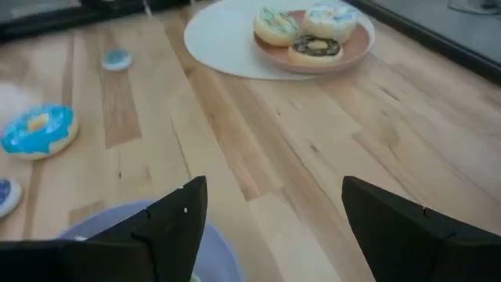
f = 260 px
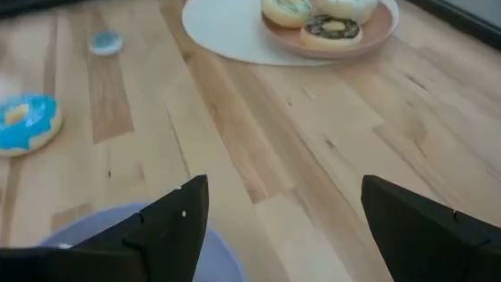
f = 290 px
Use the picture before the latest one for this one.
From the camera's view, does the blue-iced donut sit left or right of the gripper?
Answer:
left
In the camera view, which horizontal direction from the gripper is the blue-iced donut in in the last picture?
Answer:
left
